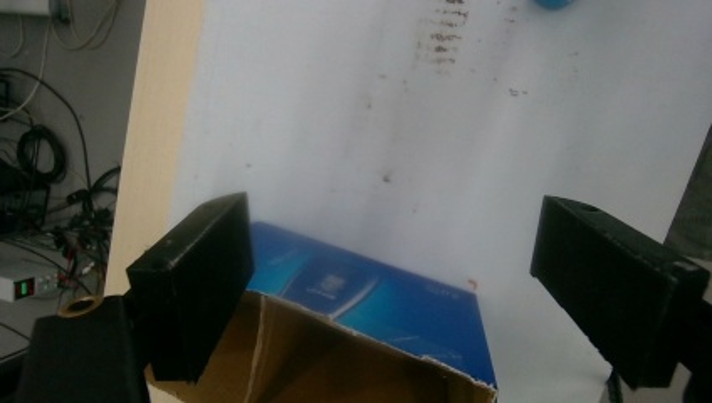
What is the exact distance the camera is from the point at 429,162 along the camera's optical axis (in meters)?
0.361

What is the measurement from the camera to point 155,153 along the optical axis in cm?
45.1

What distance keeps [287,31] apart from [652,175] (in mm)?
373

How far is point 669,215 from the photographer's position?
0.320 metres

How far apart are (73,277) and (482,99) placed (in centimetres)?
152.1

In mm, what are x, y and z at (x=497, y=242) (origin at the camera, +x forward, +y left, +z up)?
(354, -137, -40)

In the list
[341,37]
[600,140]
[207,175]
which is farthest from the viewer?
[207,175]

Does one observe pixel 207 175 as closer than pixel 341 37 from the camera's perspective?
No

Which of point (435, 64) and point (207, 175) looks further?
point (207, 175)

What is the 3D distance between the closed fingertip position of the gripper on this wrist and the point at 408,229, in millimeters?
263

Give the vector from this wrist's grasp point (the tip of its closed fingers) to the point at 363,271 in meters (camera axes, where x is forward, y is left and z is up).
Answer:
(0.222, 0.003, -0.056)

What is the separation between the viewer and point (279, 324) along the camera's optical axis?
0.281 metres

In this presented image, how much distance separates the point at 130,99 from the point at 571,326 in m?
1.354

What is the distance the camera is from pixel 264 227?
0.386 metres

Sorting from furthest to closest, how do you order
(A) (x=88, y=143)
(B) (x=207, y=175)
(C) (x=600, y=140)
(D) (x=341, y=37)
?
(A) (x=88, y=143) → (B) (x=207, y=175) → (D) (x=341, y=37) → (C) (x=600, y=140)

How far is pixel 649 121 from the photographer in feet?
1.038

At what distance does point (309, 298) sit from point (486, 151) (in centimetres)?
21.7

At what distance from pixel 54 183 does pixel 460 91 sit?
1.516 metres

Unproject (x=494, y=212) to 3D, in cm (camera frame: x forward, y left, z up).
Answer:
(35.2, -13.3, -1.0)

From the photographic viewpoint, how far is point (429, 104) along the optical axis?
35.6 cm

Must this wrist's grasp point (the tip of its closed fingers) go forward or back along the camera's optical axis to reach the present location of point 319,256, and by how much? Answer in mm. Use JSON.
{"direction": "forward", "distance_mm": 230}

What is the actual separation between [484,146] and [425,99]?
7.3 centimetres

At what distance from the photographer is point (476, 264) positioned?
360mm

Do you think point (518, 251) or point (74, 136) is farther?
point (74, 136)

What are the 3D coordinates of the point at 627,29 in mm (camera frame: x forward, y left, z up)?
(314, -235, 150)

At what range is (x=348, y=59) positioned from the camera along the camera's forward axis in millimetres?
370

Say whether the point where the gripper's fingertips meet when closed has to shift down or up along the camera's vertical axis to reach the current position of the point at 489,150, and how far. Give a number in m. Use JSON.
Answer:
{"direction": "up", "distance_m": 0.057}
